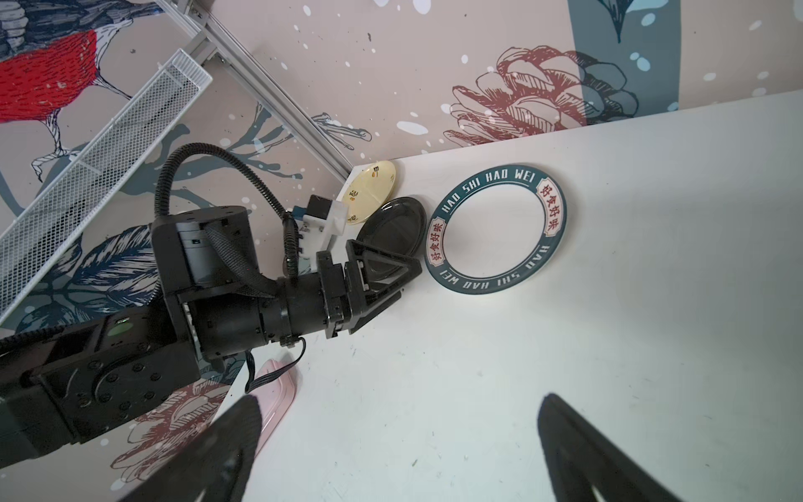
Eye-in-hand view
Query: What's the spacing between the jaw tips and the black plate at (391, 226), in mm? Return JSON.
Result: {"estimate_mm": 392}
